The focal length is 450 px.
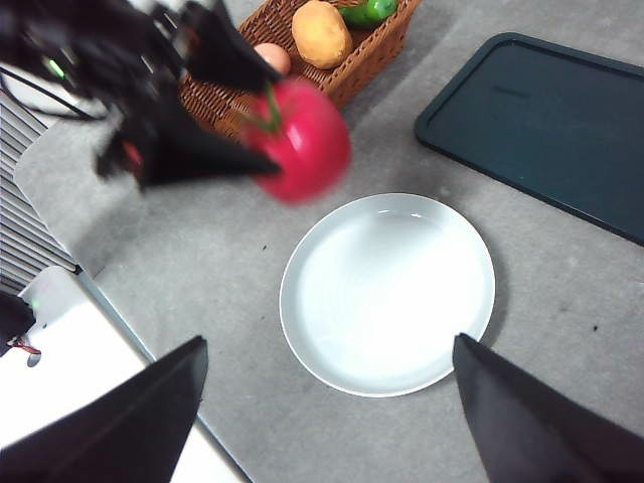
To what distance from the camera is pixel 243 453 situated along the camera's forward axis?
372 mm

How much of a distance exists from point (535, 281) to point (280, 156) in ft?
0.753

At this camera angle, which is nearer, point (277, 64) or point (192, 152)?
point (192, 152)

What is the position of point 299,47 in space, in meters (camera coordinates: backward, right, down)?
(-0.529, -0.036, -0.224)

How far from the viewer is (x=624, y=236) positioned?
1.162 ft

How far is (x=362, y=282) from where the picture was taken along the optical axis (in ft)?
1.335

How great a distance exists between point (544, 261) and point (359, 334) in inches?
6.36

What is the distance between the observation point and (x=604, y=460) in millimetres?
68

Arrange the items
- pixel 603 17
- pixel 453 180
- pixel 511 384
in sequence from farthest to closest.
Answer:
pixel 603 17 → pixel 453 180 → pixel 511 384

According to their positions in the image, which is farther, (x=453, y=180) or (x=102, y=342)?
(x=102, y=342)

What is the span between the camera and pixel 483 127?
44.5 centimetres

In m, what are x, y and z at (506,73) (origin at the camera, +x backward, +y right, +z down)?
(-0.468, 0.181, -0.171)

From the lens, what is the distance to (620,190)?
0.370m

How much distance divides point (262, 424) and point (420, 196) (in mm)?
240

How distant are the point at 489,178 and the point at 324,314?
0.644 ft

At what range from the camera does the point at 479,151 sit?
43.3 centimetres

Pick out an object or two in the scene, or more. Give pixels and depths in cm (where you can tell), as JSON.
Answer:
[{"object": "wicker basket", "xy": [333, 73]}, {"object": "plate", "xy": [387, 292], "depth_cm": 39.5}, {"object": "tomato", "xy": [303, 141], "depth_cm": 26.4}]

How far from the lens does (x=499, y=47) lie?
488mm
